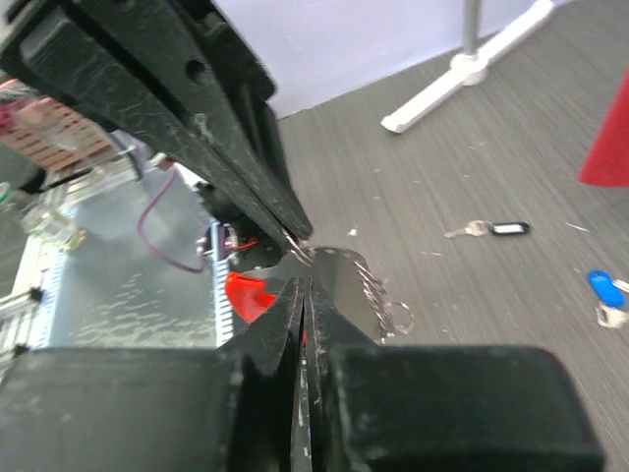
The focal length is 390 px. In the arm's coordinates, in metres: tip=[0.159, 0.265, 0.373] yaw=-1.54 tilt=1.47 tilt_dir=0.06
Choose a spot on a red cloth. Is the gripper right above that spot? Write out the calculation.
Red cloth: at (605, 167)
Where the gripper would land: (400, 426)
Error right in the image ~ 0.233 m
Error up in the image ~ 0.192 m
Image right, in the arm's axes = (cos(yaw), sin(yaw)) = (cos(-1.54), sin(-1.54)) = (0.031, -1.000)
Image up, in the arm's axes = (-sin(yaw), cos(yaw)) = (1.000, 0.031)
Move = error right * image right + error up * image up = 0.233 * (0.031, -1.000) + 0.192 * (1.000, 0.031) = (0.199, -0.227) m
Goal = tip + move = (0.159, 0.265) + (0.199, -0.227) = (0.358, 0.038) m
Length of the move = sqrt(0.199**2 + (-0.227)**2) = 0.302 m
Lined up (within 0.02 m)? 0.302 >= 0.02, so no
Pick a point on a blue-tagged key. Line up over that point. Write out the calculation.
Blue-tagged key: at (610, 295)
Where the gripper would land: (400, 426)
Error right in the image ~ 0.249 m
Error up in the image ~ 0.119 m
Image right, in the arm's axes = (cos(yaw), sin(yaw)) = (cos(-1.54), sin(-1.54)) = (0.031, -1.000)
Image up, in the arm's axes = (-sin(yaw), cos(yaw)) = (1.000, 0.031)
Move = error right * image right + error up * image up = 0.249 * (0.031, -1.000) + 0.119 * (1.000, 0.031) = (0.127, -0.245) m
Goal = tip + move = (0.159, 0.265) + (0.127, -0.245) = (0.286, 0.020) m
Length of the move = sqrt(0.127**2 + (-0.245)**2) = 0.276 m
Lined up before the move (within 0.02 m)? 0.276 >= 0.02, so no
